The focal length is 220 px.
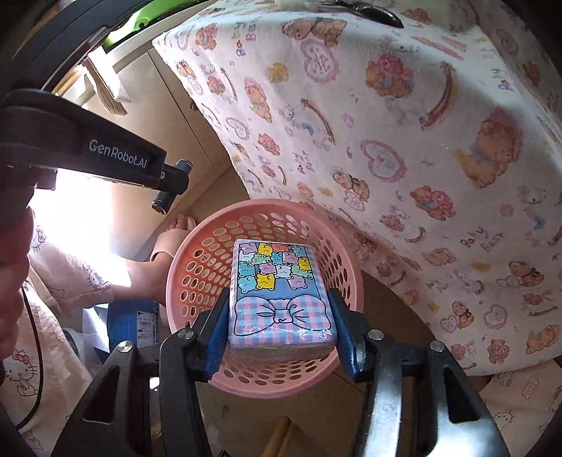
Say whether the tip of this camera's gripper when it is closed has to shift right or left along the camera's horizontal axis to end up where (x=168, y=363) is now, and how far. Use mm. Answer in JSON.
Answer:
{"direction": "left", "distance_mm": 38}

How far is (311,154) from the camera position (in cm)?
17.6

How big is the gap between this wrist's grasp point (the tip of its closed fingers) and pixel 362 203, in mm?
114

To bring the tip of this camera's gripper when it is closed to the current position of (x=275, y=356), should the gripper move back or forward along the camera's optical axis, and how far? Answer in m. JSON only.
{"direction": "back", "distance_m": 0.039}

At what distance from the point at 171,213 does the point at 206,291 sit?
279mm

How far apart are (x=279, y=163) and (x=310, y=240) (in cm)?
12.5

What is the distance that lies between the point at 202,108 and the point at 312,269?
0.252 meters

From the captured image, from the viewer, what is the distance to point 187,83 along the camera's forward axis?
191 mm

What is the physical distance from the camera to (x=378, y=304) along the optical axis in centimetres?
37.2

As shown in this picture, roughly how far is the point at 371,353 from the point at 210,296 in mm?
313

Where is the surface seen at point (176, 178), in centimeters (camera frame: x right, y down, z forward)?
(-7.4, -4.2, 13.8)

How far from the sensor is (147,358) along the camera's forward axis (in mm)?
61

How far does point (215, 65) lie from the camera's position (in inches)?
5.42

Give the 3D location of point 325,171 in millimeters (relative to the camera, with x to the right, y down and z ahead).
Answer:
(40, -59, 185)

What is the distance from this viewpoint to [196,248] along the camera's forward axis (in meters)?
0.282

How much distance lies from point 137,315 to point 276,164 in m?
0.432

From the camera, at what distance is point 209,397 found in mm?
380

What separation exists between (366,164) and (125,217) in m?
0.471

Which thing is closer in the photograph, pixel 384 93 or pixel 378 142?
pixel 384 93

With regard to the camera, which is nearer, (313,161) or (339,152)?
(339,152)

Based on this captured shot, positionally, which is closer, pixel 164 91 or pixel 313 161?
pixel 313 161

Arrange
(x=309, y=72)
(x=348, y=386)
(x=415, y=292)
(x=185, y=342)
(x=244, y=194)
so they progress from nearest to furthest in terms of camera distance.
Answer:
(x=185, y=342)
(x=309, y=72)
(x=415, y=292)
(x=348, y=386)
(x=244, y=194)

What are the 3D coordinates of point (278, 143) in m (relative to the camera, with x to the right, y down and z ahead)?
(-0.002, -0.093, 0.200)

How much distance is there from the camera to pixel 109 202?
32.6cm

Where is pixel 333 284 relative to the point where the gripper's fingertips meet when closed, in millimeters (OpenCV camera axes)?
(79, 35, 187)

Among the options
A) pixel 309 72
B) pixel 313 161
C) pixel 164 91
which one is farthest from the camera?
pixel 164 91

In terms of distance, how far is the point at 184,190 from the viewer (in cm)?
14.9
